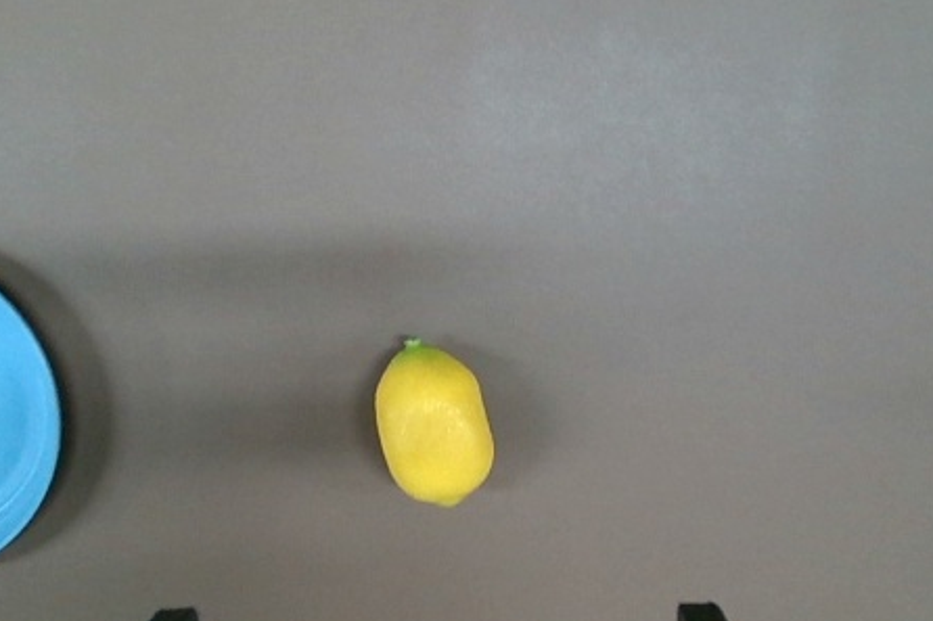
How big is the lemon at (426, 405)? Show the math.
Actual size ≈ 9.4 cm
Endpoints: (409, 340), (454, 505)
Size in the image = √((454 − 409)² + (505 − 340)²) = 171 px
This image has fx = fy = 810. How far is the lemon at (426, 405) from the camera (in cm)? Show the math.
Depth = focal length × actual size / size in the image = 810 × 9.4 / 171 = 44.5 cm
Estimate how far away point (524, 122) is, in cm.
44.9
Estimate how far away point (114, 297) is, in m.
0.461
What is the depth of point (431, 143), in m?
0.450
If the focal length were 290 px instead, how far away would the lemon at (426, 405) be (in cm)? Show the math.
Depth = focal length × actual size / size in the image = 290 × 9.4 / 171 = 15.9 cm
